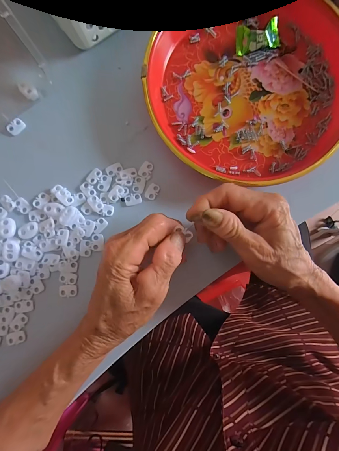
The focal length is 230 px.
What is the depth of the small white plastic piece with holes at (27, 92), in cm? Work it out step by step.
Edges: (19, 83), (37, 99)
Physical size ≈ 2.7 cm
Size in pixels = √((37 − 19)² + (99 − 83)²) = 24 px
Distance = focal length × physical size ÷ size in pixels = 230 × 2.7 ÷ 24 = 25.9 cm
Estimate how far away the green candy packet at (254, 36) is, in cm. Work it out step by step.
Edges: (235, 41), (278, 31)
Physical size ≈ 4.8 cm
Size in pixels = √((278 − 235)² + (41 − 31)²) = 44 px
Distance = focal length × physical size ÷ size in pixels = 230 × 4.8 ÷ 44 = 25.1 cm
